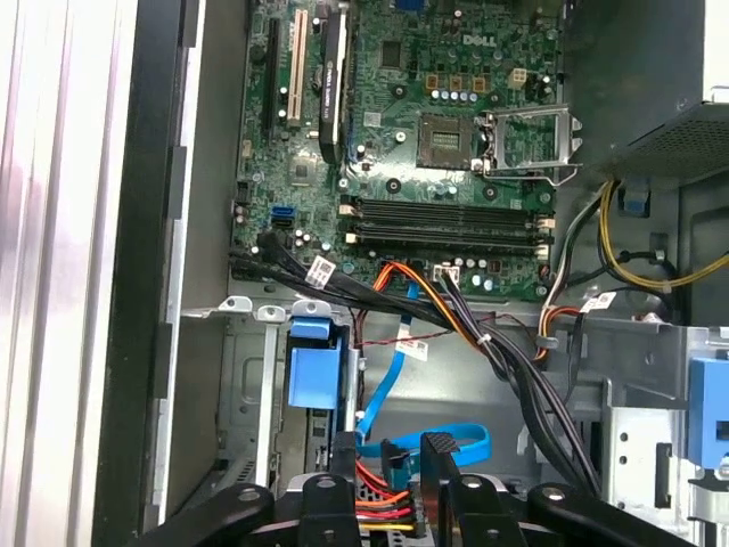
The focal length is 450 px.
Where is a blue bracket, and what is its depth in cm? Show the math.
Position in the image: (707, 373)
Edges: (708, 359), (708, 468)
Span in the image = 468 - 359 = 109 px
Real span ~ 4.6 cm
Distance = focal length * real span / span in the image = 450 * 4.6 / 109 = 19.0 cm
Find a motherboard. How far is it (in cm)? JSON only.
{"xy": [370, 96], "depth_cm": 35.2}
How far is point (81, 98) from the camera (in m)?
0.367
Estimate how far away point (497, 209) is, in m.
0.341
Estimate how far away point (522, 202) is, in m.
0.349
